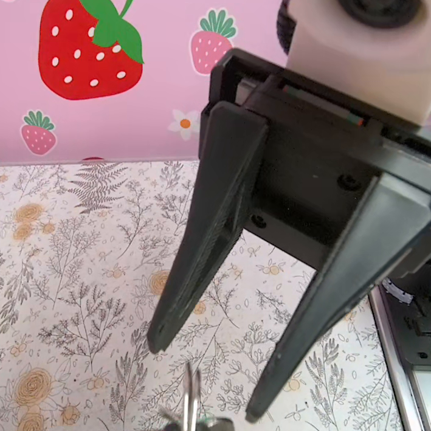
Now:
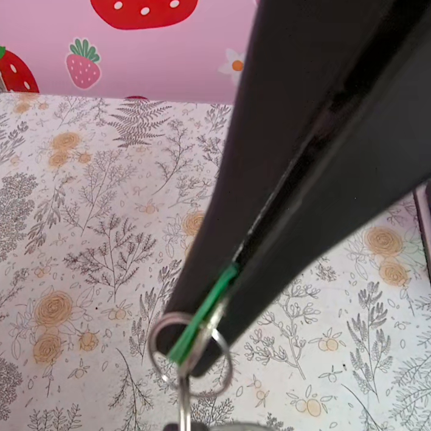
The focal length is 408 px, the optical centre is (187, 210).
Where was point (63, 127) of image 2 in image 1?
[24, 199]
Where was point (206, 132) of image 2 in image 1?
[162, 191]
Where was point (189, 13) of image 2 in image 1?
[136, 82]
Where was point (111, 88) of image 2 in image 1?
[67, 153]
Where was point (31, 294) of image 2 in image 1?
[9, 375]
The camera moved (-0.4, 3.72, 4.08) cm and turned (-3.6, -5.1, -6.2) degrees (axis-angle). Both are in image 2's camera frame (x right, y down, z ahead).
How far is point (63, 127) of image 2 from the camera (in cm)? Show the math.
Same point in image 1: (24, 199)
Lens distortion: small, but non-square pixels can throw off triangulation
Estimated depth ≈ 64.5 cm
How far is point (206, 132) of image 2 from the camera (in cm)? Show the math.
Same point in image 1: (162, 191)
Lens distortion: small, but non-square pixels can throw off triangulation
Estimated depth ≈ 60.1 cm
